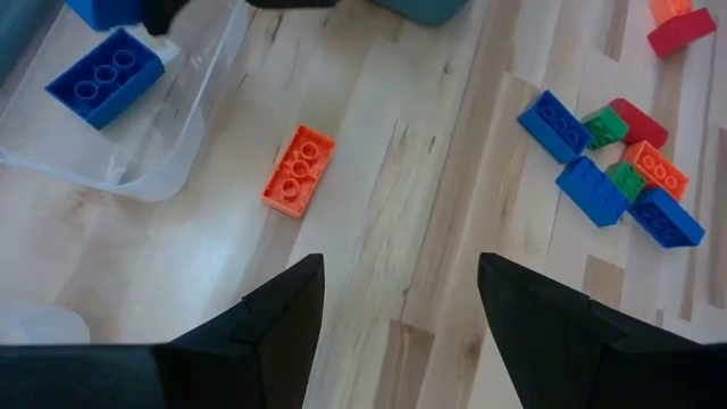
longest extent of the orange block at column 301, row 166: 66 millimetres
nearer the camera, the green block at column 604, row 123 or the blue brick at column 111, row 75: The blue brick
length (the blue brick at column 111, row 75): 64 millimetres
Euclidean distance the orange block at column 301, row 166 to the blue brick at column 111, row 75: 141 millimetres
